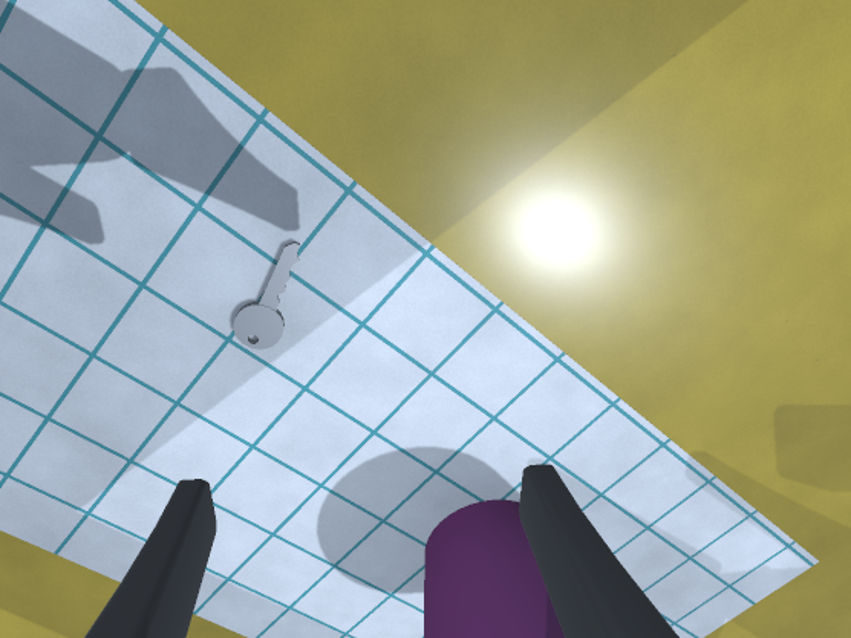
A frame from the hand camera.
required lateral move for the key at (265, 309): left
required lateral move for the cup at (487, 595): right
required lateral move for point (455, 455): right
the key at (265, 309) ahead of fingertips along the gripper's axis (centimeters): 9.6
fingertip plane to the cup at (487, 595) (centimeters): 5.6
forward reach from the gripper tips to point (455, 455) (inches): 4.2
